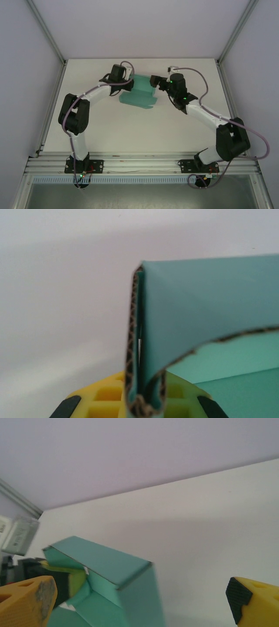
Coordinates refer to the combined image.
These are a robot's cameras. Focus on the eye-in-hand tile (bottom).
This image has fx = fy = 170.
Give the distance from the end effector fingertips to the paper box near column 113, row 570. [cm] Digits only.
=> 7.3
